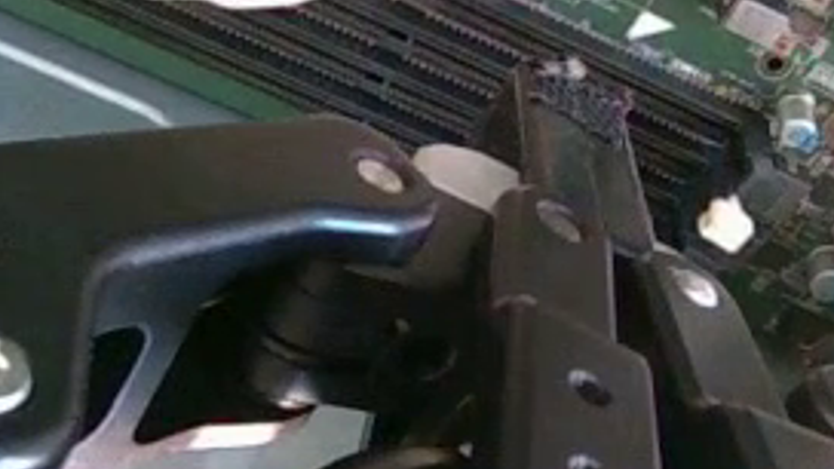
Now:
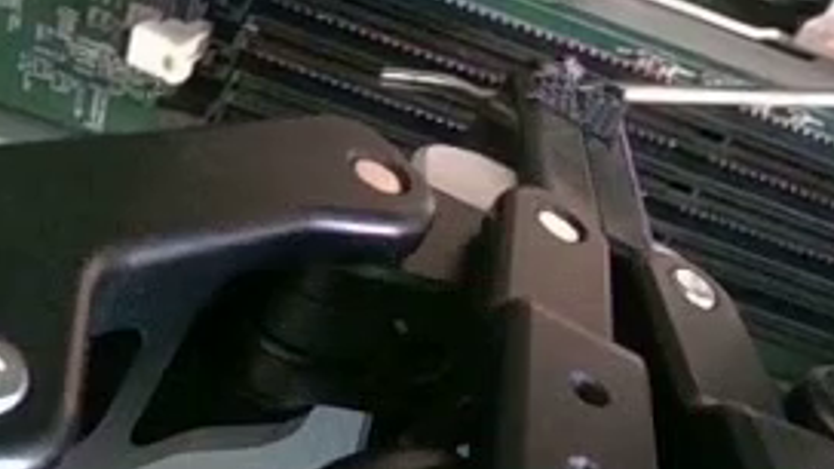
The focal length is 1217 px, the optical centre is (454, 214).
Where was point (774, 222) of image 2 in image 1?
[480, 74]
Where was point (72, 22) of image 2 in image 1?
out of view
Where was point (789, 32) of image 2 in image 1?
out of view
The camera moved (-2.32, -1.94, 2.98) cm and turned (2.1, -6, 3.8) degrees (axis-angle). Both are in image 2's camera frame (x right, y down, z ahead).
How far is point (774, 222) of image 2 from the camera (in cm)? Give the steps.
Match in image 1: (480, 74)
Lens distortion: small
Corrected for the turn = (480, 74) rotated by (-2.1, 6, -3.8) degrees = (600, 113)
Shift in x = 600 - 774 = -174 px
Pixels from centre = 600 - 454 = 146 px
Depth = (focal length * move right - pixels from centre * move ahead) / shift = (1217 * (-2.32) - 146 * 2.98) / (-174) = (-2823.44 - 435.08) / (-174) = -3258.52 / (-174) = 18.7 cm
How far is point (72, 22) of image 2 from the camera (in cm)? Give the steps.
Match in image 1: out of view, so can't triangulate
Depth by eye ~ 18.6 cm
